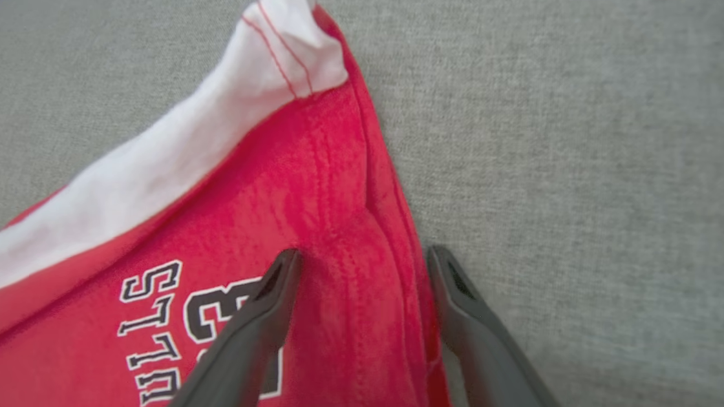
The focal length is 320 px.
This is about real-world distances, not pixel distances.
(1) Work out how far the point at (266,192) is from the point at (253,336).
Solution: 5 centimetres
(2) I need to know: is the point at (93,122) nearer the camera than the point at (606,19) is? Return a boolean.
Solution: False
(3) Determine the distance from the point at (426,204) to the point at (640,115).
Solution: 7 centimetres
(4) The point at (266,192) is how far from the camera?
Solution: 11 centimetres
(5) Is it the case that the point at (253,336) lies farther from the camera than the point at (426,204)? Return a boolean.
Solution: False
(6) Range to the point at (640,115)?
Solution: 9 centimetres
